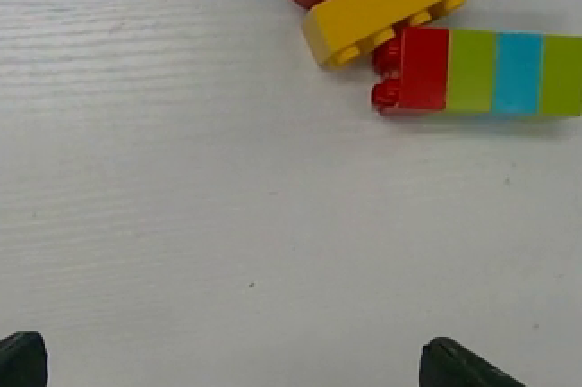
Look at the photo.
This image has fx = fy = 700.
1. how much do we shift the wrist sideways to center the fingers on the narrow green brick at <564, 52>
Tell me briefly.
0.128m right.
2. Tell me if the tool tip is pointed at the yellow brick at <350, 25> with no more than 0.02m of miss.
Nope.
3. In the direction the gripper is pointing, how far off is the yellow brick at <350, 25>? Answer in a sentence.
The yellow brick at <350, 25> is 0.162m ahead.
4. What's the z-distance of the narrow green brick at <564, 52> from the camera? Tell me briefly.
Around 0.275m.
